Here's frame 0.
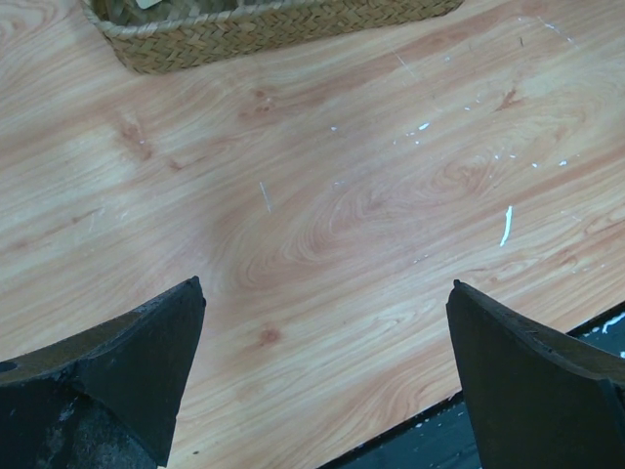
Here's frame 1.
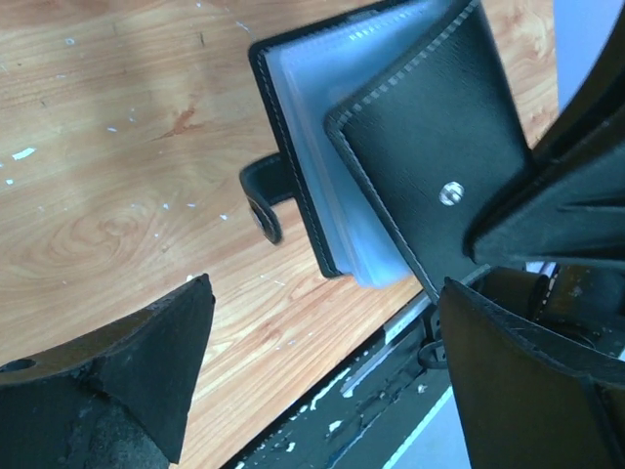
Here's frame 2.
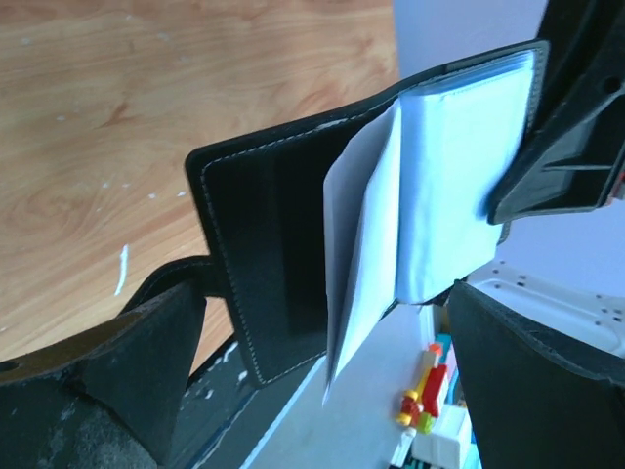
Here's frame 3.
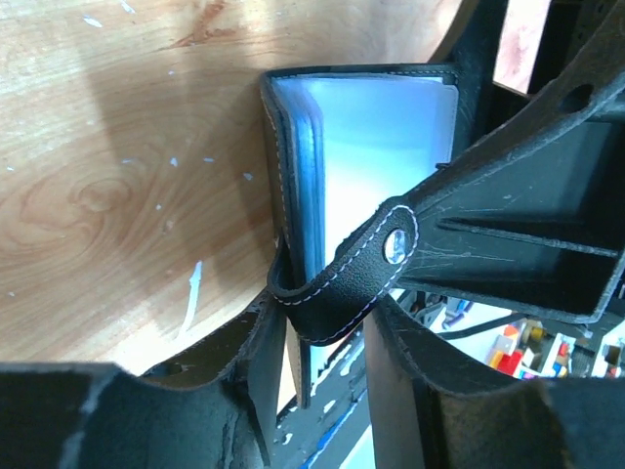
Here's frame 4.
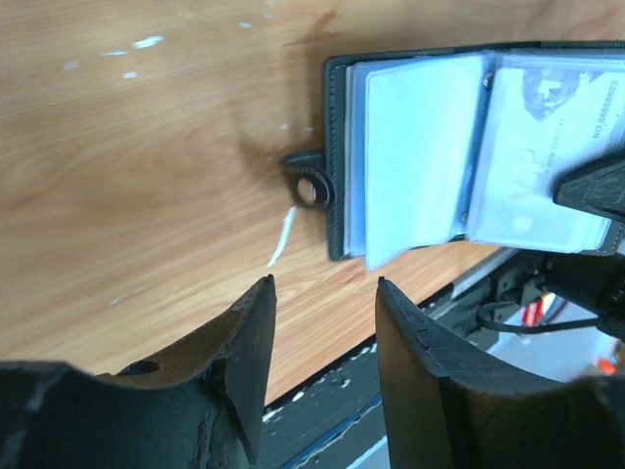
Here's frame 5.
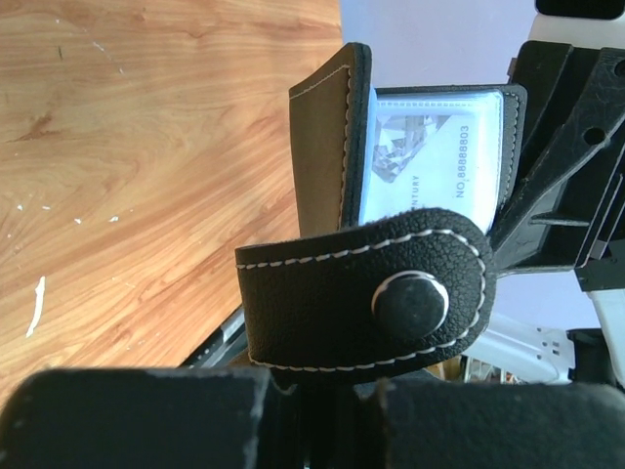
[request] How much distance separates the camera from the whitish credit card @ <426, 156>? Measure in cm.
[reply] 14.1 cm
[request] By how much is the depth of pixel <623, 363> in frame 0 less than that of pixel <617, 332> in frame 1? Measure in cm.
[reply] 24.7 cm
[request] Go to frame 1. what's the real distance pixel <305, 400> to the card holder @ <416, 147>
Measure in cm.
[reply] 23.9 cm
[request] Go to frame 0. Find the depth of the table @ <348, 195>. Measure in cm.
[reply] 31.7 cm
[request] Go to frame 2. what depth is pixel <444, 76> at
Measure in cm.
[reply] 14.6 cm
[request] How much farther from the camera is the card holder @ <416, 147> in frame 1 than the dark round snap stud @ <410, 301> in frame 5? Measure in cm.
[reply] 5.1 cm
